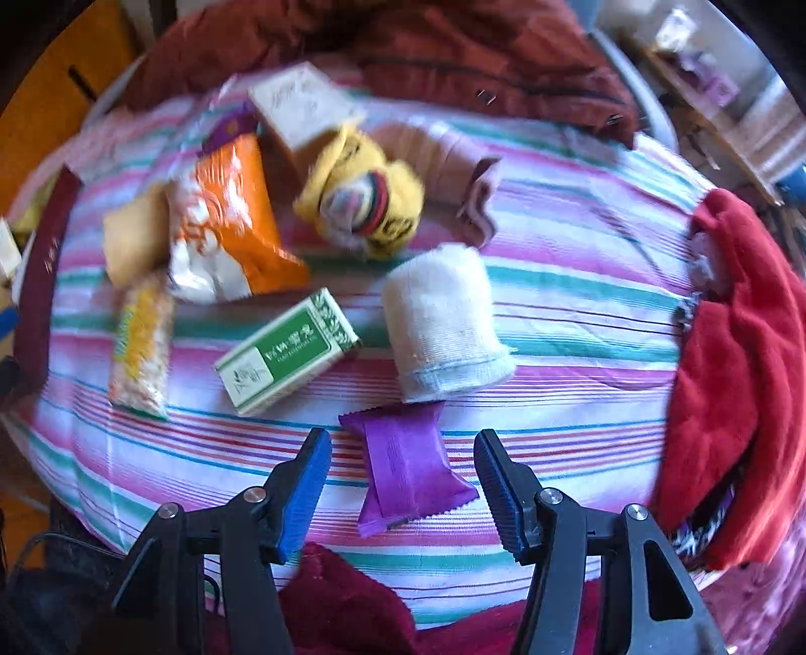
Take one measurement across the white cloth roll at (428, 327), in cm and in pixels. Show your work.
Real size ≈ 5.1 cm
Edge pixels: (389, 340), (493, 307)
Size in pixels = √((493 − 389)² + (340 − 307)²) = 109 px
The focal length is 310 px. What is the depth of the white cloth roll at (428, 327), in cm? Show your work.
Depth = focal length × real size / size in pixels = 310 × 5.1 / 109 = 14.5 cm
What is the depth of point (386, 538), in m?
0.149
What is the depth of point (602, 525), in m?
0.062
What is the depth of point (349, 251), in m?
0.176
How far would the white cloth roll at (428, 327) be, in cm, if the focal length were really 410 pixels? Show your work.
Depth = focal length × real size / size in pixels = 410 × 5.1 / 109 = 19.2 cm
